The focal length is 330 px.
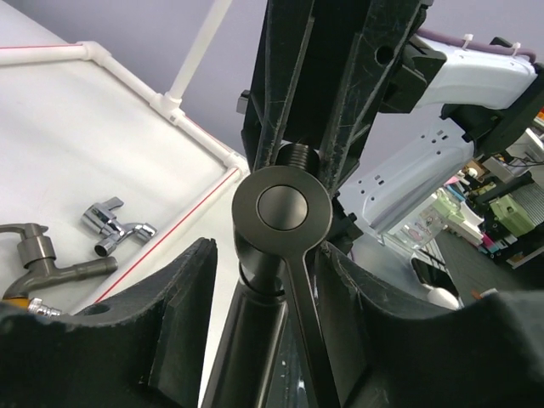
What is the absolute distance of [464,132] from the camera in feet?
1.462

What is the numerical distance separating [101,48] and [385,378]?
0.789m

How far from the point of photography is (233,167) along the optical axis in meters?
0.687

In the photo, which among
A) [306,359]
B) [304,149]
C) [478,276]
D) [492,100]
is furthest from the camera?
[478,276]

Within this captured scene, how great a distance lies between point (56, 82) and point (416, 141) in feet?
1.948

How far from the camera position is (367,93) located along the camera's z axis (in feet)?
0.473

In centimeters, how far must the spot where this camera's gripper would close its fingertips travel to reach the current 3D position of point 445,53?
27.5

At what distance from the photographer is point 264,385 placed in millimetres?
132

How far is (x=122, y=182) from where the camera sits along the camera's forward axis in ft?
1.630

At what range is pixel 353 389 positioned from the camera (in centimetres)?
8.1

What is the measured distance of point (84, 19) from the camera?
685 millimetres

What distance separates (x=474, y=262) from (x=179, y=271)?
480.5cm

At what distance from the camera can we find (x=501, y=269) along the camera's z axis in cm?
431.3

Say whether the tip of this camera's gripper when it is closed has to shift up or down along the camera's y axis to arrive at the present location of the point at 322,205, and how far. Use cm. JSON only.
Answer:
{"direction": "up", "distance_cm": 1.8}

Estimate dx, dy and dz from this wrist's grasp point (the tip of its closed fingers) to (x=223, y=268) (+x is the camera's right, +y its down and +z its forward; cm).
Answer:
(-7.1, 7.4, 34.7)

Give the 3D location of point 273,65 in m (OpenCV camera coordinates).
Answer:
(0.000, -0.062, 0.145)

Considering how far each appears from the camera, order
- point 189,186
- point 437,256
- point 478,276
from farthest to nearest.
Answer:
point 478,276 → point 437,256 → point 189,186

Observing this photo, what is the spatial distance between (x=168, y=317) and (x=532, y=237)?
4900 mm

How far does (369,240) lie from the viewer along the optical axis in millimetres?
853

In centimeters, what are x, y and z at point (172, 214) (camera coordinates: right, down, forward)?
(-15.4, 1.3, 51.1)

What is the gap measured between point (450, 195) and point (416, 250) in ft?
0.608

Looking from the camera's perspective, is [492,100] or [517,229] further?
[517,229]

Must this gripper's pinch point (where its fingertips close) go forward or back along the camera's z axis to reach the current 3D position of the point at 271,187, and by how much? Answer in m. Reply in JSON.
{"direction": "back", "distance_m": 0.038}

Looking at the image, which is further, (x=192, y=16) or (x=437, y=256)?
(x=437, y=256)

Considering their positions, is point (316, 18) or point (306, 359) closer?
point (306, 359)

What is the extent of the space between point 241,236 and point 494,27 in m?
0.751

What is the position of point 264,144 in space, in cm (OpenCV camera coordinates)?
(-0.3, -2.5, 13.8)
